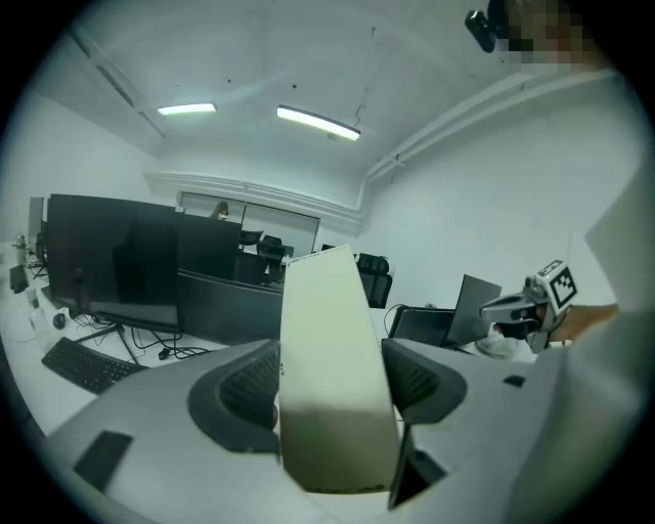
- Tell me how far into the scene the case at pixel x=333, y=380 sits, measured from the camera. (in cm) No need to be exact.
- 8 cm
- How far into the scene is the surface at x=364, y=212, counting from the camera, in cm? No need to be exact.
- 359 cm
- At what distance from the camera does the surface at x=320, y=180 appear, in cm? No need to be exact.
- 330 cm
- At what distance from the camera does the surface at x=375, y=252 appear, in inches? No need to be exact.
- 117 in
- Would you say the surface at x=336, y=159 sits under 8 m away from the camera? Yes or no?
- yes
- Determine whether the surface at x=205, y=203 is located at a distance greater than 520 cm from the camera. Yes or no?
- no
